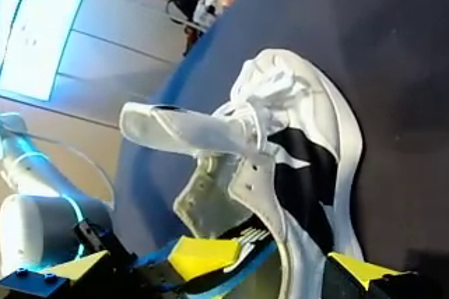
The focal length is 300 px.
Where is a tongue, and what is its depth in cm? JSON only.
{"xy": [155, 126], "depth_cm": 16.7}
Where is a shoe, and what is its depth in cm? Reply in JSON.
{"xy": [276, 154], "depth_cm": 19.2}
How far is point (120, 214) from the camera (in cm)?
87.5
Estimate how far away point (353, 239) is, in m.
0.198
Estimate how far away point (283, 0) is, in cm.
37.6
